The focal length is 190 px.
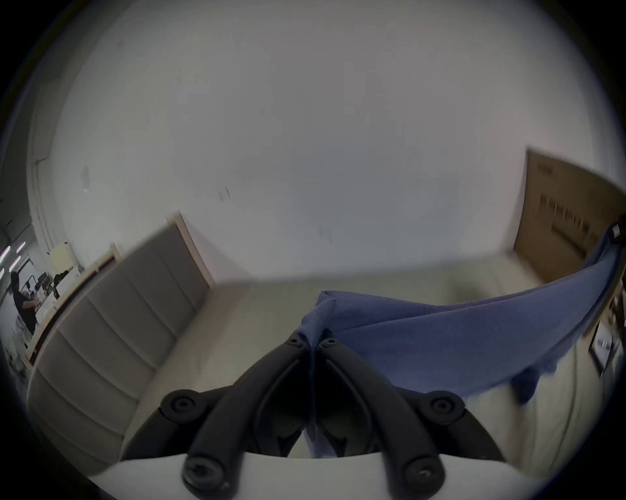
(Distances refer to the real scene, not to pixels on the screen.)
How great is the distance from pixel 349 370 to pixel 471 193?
740 millimetres

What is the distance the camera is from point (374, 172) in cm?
51.8

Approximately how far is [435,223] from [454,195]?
125mm

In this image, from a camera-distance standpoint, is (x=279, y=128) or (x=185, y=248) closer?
(x=279, y=128)

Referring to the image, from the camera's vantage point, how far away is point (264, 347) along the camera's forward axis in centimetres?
45.5

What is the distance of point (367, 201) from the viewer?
1.867 ft

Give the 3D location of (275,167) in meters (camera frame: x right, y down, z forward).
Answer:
(-0.123, -0.268, 0.546)

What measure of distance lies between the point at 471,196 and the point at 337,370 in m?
0.745

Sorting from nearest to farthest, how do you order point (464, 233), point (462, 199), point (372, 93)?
point (372, 93) → point (462, 199) → point (464, 233)

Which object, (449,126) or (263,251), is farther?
(263,251)

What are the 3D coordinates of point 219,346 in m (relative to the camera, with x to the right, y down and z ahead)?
(-0.285, 0.293, 0.471)

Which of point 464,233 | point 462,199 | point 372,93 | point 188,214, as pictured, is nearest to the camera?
point 372,93

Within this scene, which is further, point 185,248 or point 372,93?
point 185,248

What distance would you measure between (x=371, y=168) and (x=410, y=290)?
15.78 inches

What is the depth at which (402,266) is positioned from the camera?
64.4 cm

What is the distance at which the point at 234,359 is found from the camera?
16.78 inches

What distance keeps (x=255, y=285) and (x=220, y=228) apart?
27.3cm

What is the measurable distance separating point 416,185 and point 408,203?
6.7 cm

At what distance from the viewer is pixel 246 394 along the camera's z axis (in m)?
0.050

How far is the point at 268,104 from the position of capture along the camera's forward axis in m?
0.442

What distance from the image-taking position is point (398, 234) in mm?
610

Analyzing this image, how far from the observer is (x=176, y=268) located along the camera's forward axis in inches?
24.03

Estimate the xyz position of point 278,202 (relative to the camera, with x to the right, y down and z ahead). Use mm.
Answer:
(-118, -164, 607)
